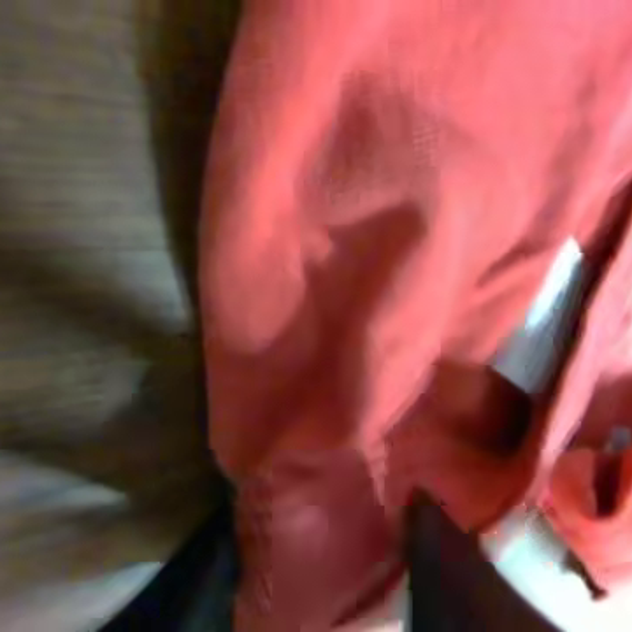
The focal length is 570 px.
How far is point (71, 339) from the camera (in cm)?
6.9
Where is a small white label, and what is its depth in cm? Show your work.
Location: (538, 316)
Endpoints: (512, 384), (582, 273)
Apparent span = √((582 - 512)² + (384 - 273)²) = 131 px
Real span ≈ 2.9 cm
Distance = focal length · real span / apparent span = 570 · 2.9 / 131 = 12.6 cm
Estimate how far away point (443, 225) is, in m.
0.088
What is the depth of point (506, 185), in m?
0.097
